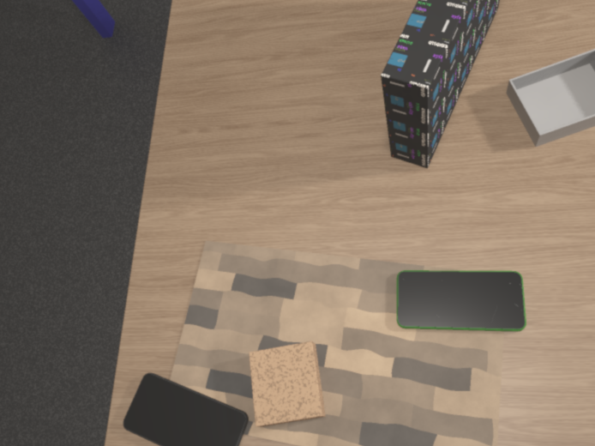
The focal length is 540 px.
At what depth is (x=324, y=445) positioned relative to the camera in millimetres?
655

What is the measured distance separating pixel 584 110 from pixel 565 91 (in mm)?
39

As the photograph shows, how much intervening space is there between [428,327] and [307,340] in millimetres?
157

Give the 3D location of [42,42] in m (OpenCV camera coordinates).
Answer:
(-0.989, -0.701, 2.117)

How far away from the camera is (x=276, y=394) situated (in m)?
0.665

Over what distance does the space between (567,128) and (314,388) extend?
1.562ft

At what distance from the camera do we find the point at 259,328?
0.727m

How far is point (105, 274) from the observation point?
1.683 meters

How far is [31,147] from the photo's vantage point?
1934 millimetres

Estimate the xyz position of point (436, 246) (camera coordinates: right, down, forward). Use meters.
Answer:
(0.186, 0.032, 0.715)

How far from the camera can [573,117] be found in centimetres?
73.4

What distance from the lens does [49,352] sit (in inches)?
64.11

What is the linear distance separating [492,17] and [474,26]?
13.8cm

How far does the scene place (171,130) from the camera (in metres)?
0.881

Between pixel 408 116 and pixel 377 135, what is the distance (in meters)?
0.143

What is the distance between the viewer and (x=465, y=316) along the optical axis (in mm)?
665

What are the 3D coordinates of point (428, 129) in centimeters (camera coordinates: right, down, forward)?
(16.2, -11.6, 66.3)

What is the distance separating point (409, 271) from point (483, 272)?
9.3 centimetres
